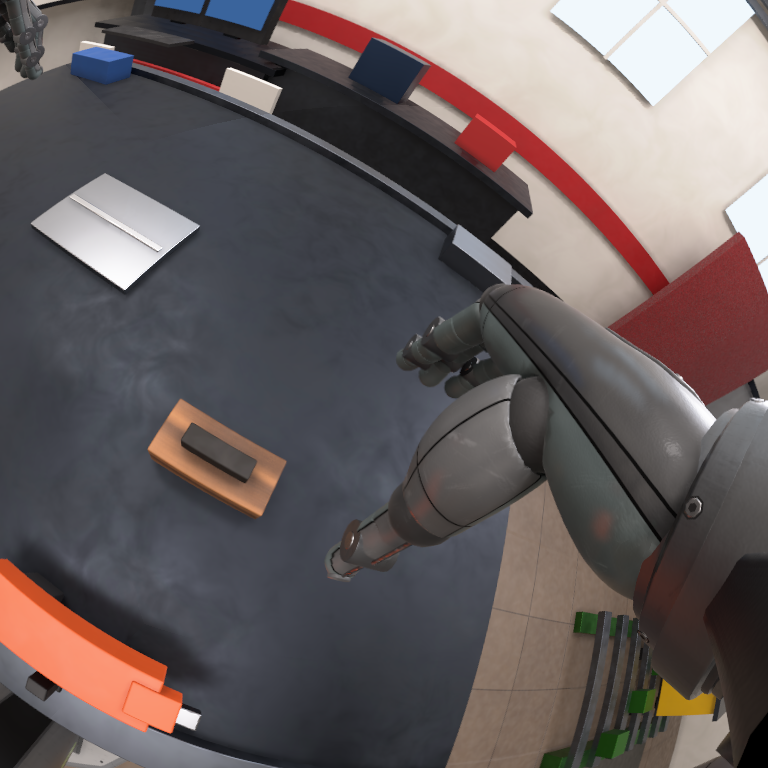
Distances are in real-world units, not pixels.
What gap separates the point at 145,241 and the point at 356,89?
1.45 meters

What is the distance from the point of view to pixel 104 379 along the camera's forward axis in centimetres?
33.8

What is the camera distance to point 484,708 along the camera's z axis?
107.3 cm

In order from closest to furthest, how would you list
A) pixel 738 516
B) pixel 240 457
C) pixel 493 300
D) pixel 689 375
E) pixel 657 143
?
pixel 738 516 < pixel 493 300 < pixel 240 457 < pixel 657 143 < pixel 689 375

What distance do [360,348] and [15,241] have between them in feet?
2.05

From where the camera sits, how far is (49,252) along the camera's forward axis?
0.34m

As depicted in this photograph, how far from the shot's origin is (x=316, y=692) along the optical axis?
0.29 meters

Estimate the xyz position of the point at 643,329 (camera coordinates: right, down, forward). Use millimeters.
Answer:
(2178, -458, 2405)

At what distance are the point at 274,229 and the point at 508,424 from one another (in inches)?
24.51

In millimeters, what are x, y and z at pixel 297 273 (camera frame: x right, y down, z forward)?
(-145, -185, 563)

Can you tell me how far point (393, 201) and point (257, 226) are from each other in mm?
411

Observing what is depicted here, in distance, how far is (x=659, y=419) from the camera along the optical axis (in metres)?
0.05

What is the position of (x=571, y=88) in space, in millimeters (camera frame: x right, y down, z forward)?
(1291, -2034, 1597)

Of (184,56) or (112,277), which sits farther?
(184,56)

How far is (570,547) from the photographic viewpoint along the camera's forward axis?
69.43 inches

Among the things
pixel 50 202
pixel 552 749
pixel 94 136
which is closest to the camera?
pixel 50 202

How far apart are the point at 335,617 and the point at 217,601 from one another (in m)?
0.14

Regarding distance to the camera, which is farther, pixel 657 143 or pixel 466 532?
pixel 657 143

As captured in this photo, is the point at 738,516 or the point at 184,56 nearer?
the point at 738,516

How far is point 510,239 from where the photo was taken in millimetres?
2701

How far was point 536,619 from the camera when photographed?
4.669 feet

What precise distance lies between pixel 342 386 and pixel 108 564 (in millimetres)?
386

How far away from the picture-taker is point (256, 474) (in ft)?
1.16
